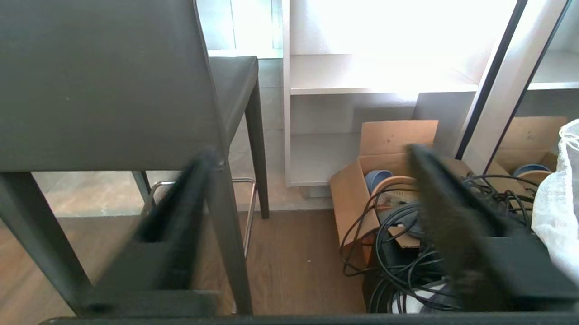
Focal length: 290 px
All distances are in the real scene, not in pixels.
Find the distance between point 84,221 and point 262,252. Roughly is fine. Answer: About 633 millimetres.
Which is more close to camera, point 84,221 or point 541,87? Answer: Point 541,87.
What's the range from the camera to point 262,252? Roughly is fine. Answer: About 887 millimetres.
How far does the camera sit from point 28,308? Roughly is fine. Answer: About 771 millimetres.
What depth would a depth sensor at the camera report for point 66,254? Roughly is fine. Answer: About 521 millimetres.
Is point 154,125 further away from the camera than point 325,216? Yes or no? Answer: No.
